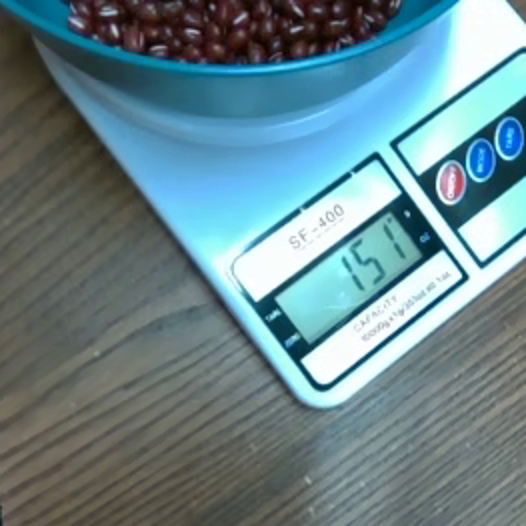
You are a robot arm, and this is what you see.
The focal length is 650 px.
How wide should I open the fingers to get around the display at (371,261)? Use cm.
around 2.1 centimeters
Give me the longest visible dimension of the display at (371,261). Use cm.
around 5.2 centimeters
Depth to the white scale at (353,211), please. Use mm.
around 227 millimeters
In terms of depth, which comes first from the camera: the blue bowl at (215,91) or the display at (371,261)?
the blue bowl
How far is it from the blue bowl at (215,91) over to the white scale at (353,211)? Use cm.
around 8.0 centimeters
